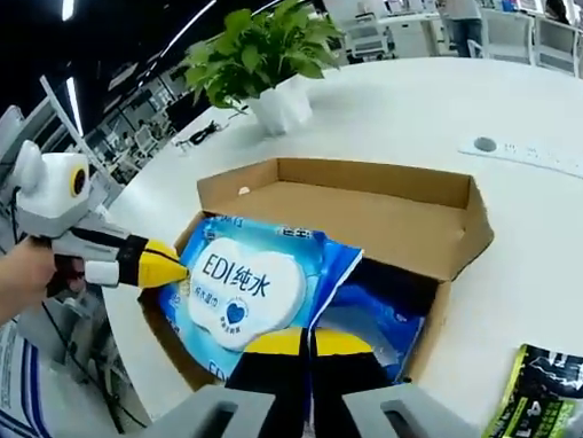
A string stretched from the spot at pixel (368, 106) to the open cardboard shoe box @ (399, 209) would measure 37.7 cm.
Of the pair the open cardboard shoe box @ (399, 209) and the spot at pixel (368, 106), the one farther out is the spot at pixel (368, 106).
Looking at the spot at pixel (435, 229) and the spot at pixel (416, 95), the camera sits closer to the spot at pixel (435, 229).
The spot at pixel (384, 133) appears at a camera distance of 40.3 cm.
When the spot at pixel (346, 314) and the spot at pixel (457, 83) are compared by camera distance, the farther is the spot at pixel (457, 83).
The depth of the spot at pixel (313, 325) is 11.0 cm.
